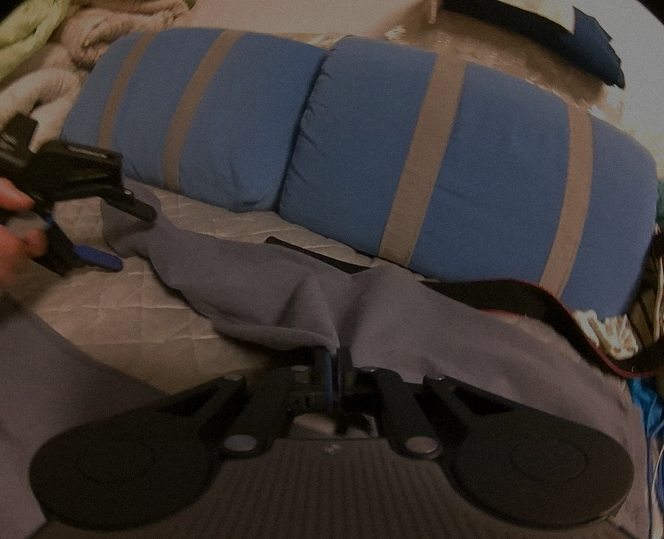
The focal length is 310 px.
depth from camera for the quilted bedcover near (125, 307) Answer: 23.8 cm
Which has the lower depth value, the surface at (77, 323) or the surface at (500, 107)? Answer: the surface at (77, 323)
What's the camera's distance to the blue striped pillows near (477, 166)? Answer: 33.5 cm
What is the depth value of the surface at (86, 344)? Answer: 19.2 cm
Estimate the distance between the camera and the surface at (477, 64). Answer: 33.5 cm
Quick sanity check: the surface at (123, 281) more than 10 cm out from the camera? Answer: yes
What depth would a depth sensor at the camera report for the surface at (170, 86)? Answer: 41.3 cm
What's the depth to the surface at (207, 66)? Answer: 40.3 cm
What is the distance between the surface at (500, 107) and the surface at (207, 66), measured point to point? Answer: 46.6 cm
